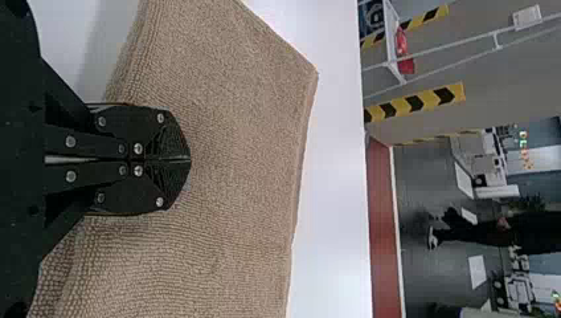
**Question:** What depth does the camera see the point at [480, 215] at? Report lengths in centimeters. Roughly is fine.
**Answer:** 762

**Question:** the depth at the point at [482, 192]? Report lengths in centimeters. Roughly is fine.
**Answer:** 766

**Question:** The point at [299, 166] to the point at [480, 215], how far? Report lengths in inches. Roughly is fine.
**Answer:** 359

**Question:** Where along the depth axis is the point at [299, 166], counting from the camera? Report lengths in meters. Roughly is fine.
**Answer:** 0.32

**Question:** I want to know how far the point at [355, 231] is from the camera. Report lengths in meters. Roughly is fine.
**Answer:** 0.40

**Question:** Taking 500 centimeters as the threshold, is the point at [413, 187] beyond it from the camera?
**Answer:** nope

